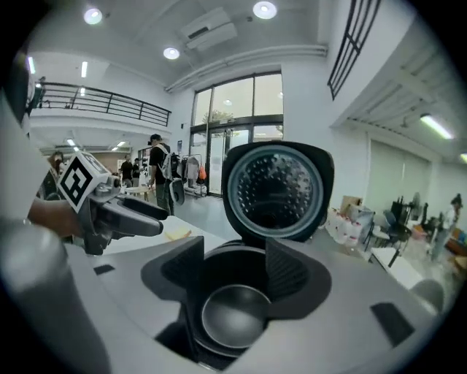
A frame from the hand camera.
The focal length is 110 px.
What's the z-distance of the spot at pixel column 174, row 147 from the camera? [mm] Depth: 4305 mm.
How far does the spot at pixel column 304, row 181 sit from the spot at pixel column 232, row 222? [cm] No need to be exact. That's roughly 21 cm.
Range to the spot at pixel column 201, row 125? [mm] 3849 mm.
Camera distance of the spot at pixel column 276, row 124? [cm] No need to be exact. That's 282 cm.
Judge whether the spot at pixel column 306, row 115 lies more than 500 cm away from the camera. No
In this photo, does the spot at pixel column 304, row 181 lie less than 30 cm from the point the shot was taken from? Yes
